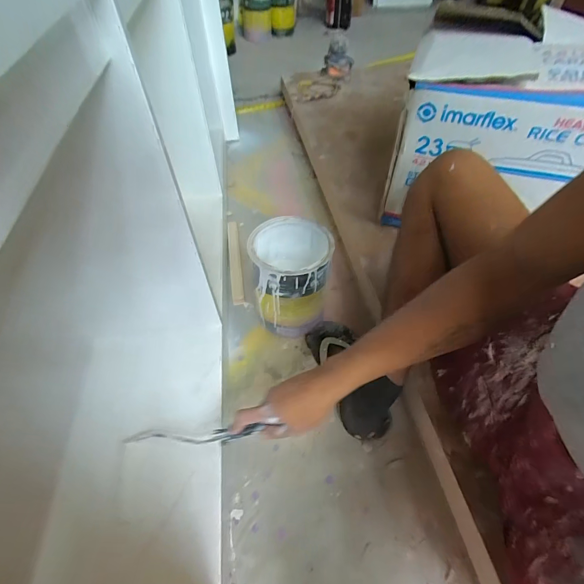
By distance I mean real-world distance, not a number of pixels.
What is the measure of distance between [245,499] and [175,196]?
489mm

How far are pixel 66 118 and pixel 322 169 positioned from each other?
0.751 metres

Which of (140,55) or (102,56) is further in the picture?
(140,55)

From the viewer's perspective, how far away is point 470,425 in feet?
1.620

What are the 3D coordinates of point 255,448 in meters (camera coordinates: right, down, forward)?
(-0.066, 0.284, 0.587)

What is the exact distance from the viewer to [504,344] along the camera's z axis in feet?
1.514

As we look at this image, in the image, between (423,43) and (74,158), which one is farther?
(423,43)

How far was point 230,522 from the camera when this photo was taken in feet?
1.700

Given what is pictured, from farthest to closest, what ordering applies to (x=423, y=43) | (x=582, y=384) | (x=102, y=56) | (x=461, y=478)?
(x=423, y=43), (x=461, y=478), (x=102, y=56), (x=582, y=384)

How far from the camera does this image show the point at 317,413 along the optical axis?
0.432 meters

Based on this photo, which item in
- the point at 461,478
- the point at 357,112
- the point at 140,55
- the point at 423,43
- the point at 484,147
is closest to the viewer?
the point at 461,478

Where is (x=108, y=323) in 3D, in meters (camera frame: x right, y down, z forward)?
(-0.322, 0.058, 0.582)

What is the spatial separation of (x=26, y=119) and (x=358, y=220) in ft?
2.074

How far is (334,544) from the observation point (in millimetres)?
499

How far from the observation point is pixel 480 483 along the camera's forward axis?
46.5 cm

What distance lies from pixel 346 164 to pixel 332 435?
0.778 meters

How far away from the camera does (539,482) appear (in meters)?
0.357

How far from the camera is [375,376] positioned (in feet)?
1.408

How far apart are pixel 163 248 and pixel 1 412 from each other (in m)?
0.363

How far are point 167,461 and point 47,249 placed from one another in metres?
0.369

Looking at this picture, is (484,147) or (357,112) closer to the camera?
(484,147)

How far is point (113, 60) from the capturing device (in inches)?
12.77

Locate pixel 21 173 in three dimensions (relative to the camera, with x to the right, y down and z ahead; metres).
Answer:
(-0.335, -0.145, 0.419)
